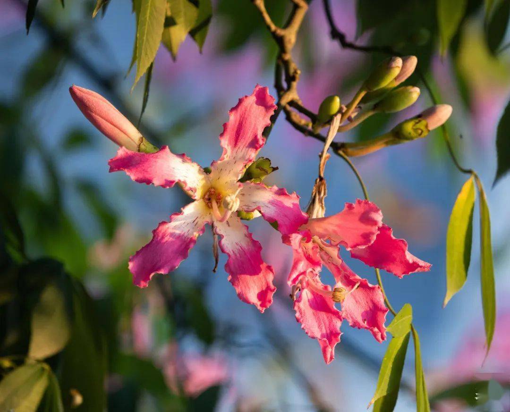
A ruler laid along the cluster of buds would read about 7.8 cm.
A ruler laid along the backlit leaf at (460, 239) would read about 7.5 cm.
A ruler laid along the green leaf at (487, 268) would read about 9.8 cm.
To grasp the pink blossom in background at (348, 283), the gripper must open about 8.2 cm.
